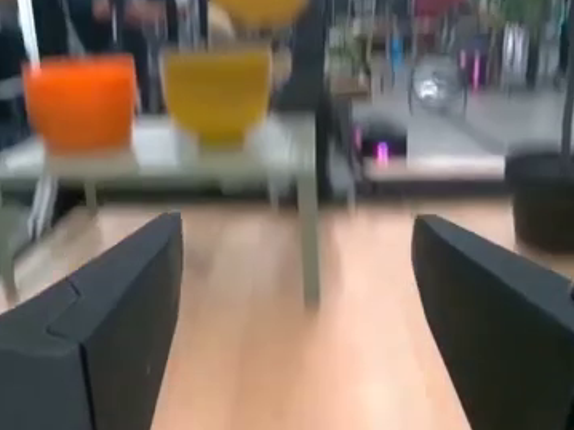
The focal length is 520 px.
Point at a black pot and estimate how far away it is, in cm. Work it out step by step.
Position in the image: (570, 191)
Edge pixels: (569, 159), (569, 253)
Size in the image = 253 - 159 = 94 px
Real size ~ 11.1 cm
Distance = focal length * real size / size in the image = 520 * 11.1 / 94 = 61.4 cm
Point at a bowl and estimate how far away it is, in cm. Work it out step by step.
Position in the image: (79, 88)
Edge pixels: (27, 107), (134, 102)
Size in the image = sqrt((134 - 27)**2 + (107 - 102)**2) = 107 px
Real size ~ 11.9 cm
Distance = focal length * real size / size in the image = 520 * 11.9 / 107 = 57.8 cm
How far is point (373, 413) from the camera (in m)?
0.39
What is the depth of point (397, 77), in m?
3.76
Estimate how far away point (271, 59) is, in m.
0.54
